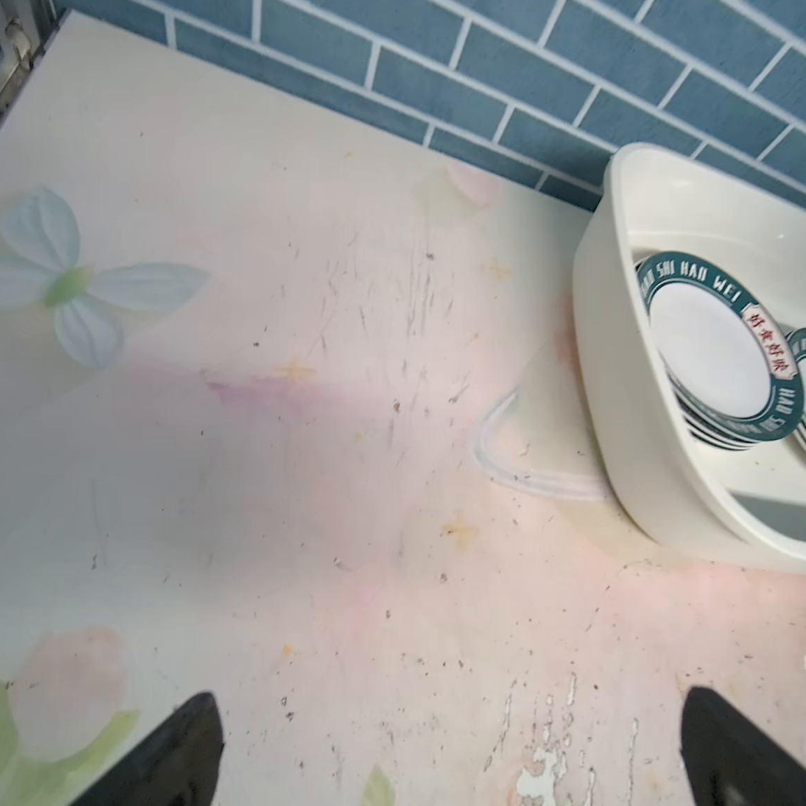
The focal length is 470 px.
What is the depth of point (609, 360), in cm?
31.9
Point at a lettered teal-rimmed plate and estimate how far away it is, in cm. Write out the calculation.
Pixel: (720, 340)
Edges: (680, 252), (764, 441)
Size in the image = √((764 − 680)² + (441 − 252)²) = 207 px
Physical size ≈ 18.1 cm
Distance = focal length × physical size ÷ size in the image = 470 × 18.1 ÷ 207 = 41.1 cm
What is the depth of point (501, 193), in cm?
44.3
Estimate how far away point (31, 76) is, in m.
0.312
